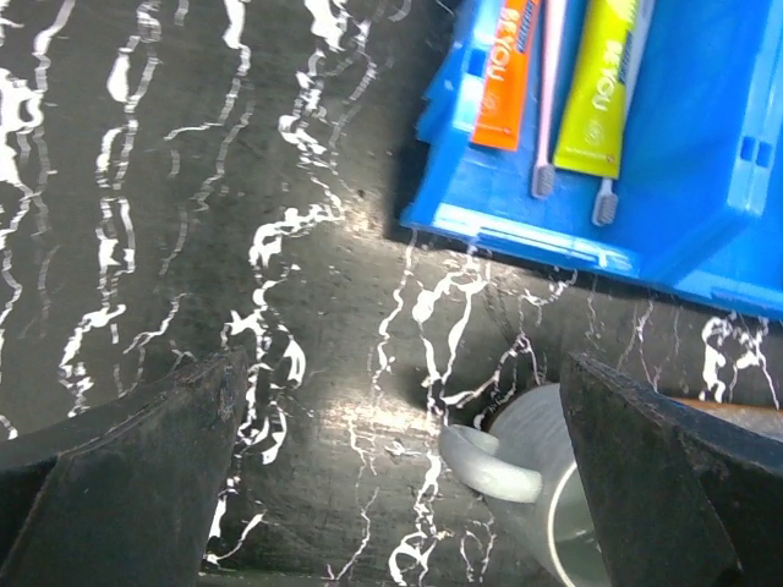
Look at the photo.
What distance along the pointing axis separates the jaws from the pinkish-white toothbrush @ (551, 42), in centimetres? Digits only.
26.5

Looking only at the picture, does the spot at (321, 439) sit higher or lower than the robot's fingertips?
lower

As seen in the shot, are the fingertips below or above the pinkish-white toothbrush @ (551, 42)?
below

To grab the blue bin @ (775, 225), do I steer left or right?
right

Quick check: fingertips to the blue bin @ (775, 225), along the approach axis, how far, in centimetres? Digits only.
20.6

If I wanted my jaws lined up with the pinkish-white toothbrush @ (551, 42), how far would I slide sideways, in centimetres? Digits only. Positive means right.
9.4

